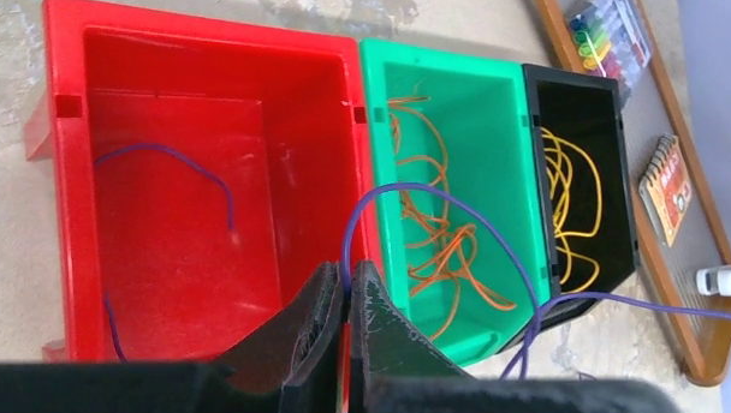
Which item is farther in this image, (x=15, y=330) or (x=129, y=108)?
(x=129, y=108)

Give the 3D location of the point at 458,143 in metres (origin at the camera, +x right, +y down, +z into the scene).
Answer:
(0.060, -0.041, 0.331)

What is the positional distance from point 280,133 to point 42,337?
137 mm

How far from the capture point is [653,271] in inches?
20.34

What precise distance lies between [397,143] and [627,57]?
307 mm

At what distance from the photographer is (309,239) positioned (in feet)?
0.832

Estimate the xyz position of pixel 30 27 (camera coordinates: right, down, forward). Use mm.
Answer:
(-143, -77, 218)

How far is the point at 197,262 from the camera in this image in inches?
10.01

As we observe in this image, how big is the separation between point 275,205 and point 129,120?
8.3cm

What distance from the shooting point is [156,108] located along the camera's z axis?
246mm

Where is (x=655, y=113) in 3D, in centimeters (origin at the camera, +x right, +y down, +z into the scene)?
(32.5, -10.4, 56.5)

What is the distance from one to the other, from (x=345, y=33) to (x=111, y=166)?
0.163 metres

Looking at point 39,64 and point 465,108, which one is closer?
point 39,64

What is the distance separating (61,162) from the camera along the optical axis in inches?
6.04

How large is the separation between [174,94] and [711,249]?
65.4cm

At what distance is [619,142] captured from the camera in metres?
0.370

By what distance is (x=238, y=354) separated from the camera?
8.2cm

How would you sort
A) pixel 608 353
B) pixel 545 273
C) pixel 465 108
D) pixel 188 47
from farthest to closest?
pixel 608 353 → pixel 465 108 → pixel 545 273 → pixel 188 47

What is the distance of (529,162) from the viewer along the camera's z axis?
0.975 ft

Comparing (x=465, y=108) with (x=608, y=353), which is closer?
(x=465, y=108)

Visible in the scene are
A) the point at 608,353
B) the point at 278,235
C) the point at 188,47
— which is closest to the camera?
the point at 188,47

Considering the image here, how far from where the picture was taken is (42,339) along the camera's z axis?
21.5cm

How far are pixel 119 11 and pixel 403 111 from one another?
0.196 metres
